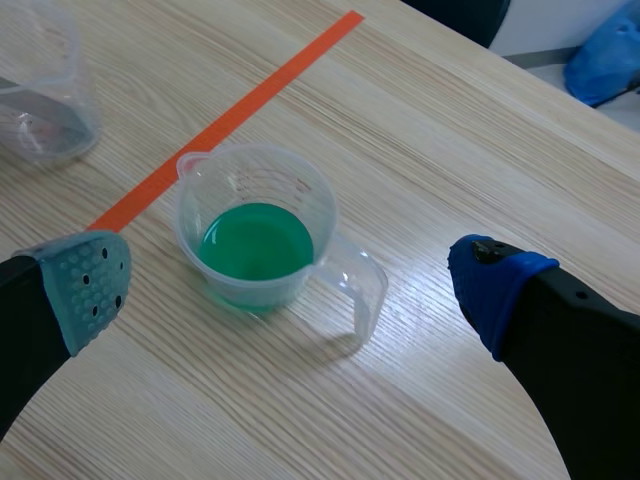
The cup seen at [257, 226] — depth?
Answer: About 27.4 centimetres
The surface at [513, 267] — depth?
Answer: About 8.7 centimetres
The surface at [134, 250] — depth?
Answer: About 28.8 centimetres
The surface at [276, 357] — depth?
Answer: About 27.0 centimetres
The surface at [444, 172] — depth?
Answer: About 36.9 centimetres
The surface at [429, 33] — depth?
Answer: About 46.2 centimetres
